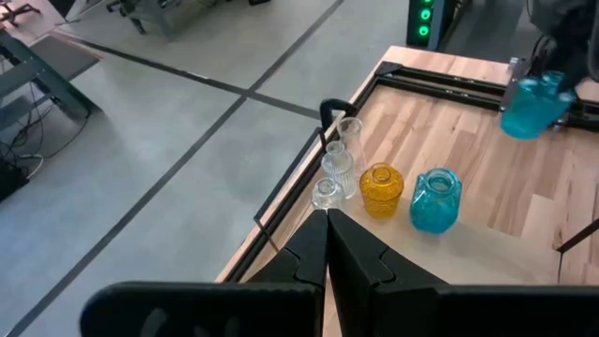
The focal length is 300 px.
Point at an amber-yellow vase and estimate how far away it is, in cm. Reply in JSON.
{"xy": [381, 181], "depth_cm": 49.0}
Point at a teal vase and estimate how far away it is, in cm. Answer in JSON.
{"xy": [437, 192], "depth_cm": 43.4}
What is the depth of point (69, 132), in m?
2.48
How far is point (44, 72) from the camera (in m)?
2.23
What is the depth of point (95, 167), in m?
2.18
